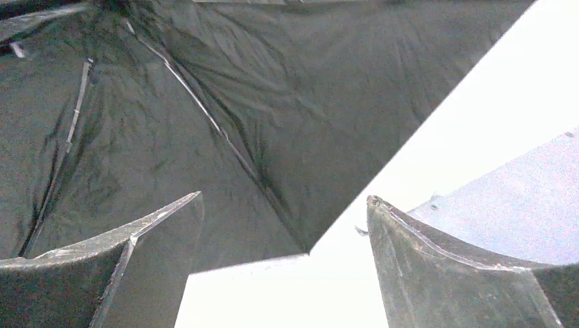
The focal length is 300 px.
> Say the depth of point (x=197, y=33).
39.4 cm
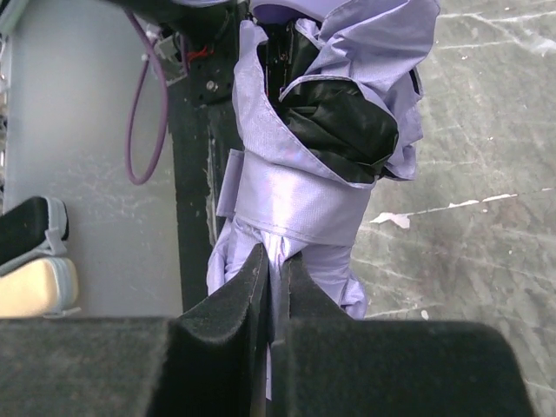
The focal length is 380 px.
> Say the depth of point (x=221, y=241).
15.9 cm
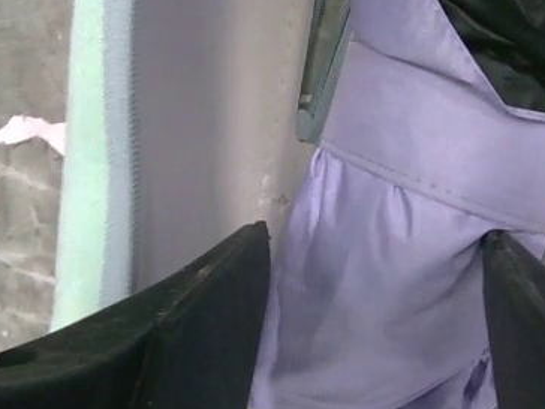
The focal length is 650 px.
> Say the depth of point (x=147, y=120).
13.6 cm
